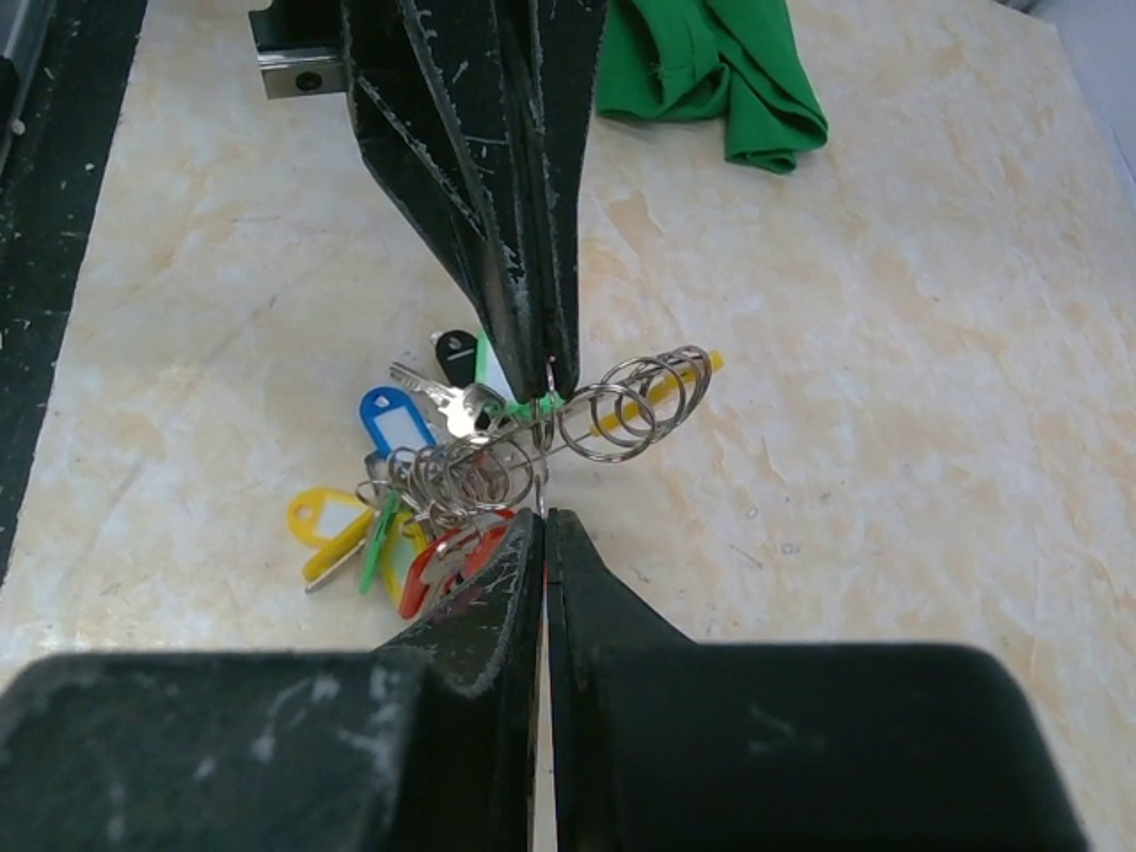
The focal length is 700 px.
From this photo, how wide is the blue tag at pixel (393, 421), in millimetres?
22 mm.
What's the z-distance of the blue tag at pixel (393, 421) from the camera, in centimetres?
28.4 cm.
